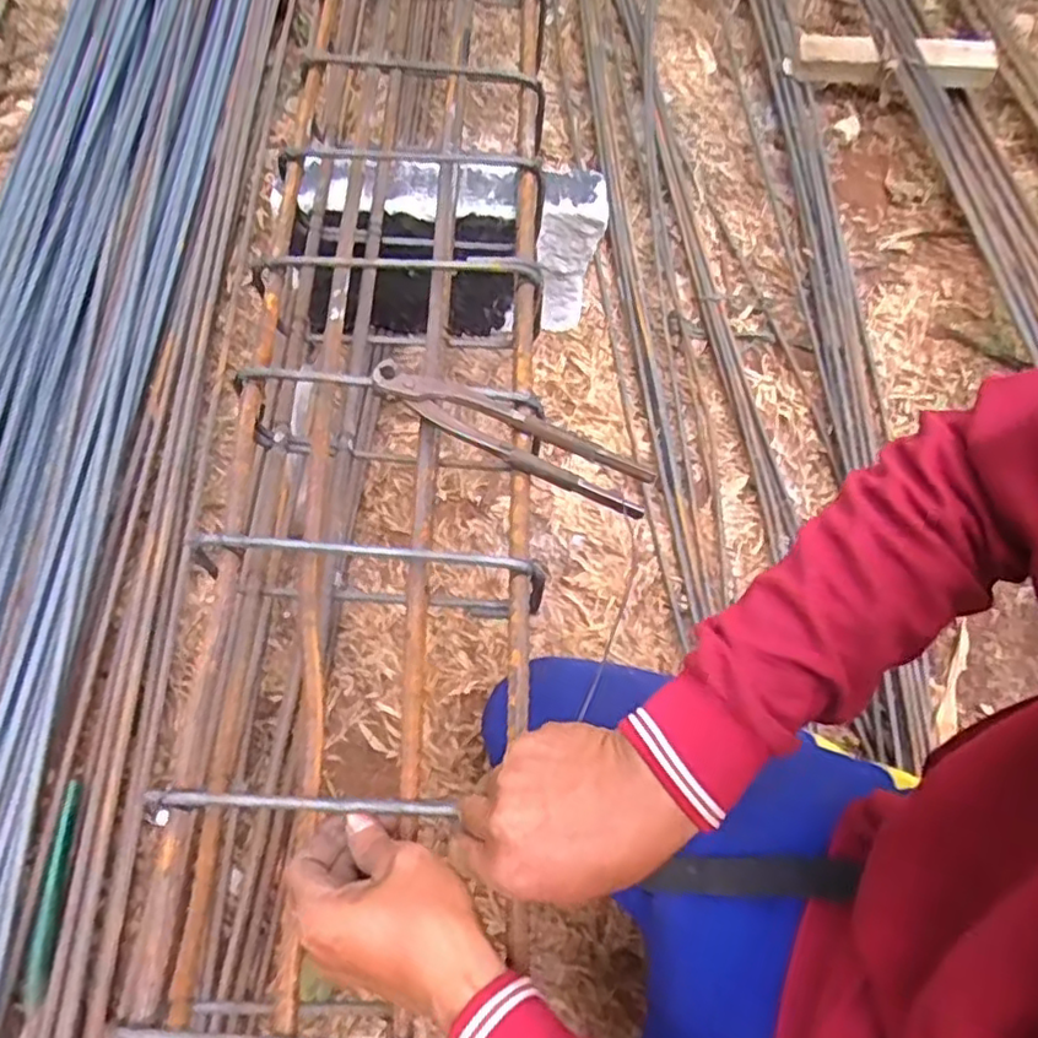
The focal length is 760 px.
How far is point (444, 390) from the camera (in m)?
0.556
